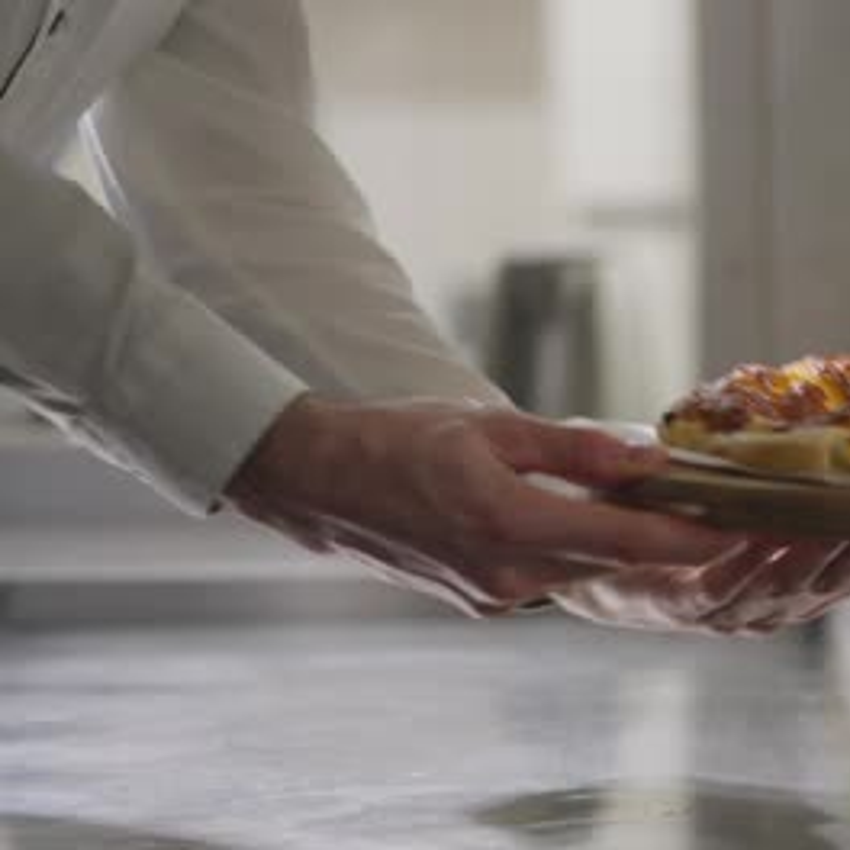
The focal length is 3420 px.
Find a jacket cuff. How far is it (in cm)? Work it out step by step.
Position in the image: (191, 400)
Edges: (188, 297), (198, 513)
Span in the image = √((198 - 188)² + (513 - 297)²) = 216 px
Physical span ≈ 9.7 cm
Distance from the camera = focal length × physical span / span in the image = 3420 × 9.7 / 216 = 153.6 cm
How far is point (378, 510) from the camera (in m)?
1.453
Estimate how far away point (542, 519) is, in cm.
140.8
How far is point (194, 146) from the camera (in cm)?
192.3
